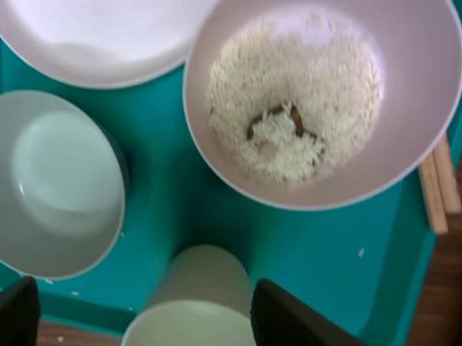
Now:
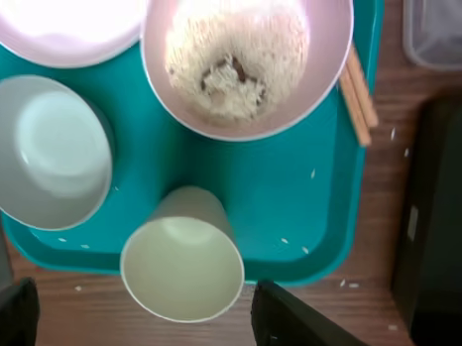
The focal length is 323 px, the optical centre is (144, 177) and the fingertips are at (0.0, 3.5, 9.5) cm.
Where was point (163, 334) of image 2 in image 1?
out of view
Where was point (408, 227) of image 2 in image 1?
out of view
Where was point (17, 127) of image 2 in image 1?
[16, 147]
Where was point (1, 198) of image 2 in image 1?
out of view
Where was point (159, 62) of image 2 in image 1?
[200, 97]
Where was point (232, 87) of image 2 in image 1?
[287, 141]
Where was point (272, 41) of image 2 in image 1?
[337, 90]
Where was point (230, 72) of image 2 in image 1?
[286, 123]
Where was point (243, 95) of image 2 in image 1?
[298, 152]
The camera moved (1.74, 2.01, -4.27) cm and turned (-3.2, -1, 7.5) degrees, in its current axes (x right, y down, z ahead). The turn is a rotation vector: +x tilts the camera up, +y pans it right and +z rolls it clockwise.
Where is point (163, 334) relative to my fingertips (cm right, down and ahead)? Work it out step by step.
Same point in image 1: out of view, so can't triangulate
Depth ≈ 32.9 cm
Right of the camera ≈ 2.0 cm
Down from the camera ≈ 16.2 cm
From the fingertips = (right, down, depth) - fingertips = (2.0, 16.2, 32.9) - (0.0, 3.5, 9.5) = (2.0, 12.7, 23.4) cm
Between the fingers? no
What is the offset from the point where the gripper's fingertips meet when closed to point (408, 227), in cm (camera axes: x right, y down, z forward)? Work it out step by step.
Same point in image 1: out of view, so can't triangulate
Depth ≈ 23.0 cm
Right of the camera ≈ 19.1 cm
Down from the camera ≈ 3.6 cm
From the fingertips = (right, down, depth) - fingertips = (19.1, 3.6, 23.0) - (0.0, 3.5, 9.5) = (19.1, 0.1, 13.5) cm
Between the fingers? no
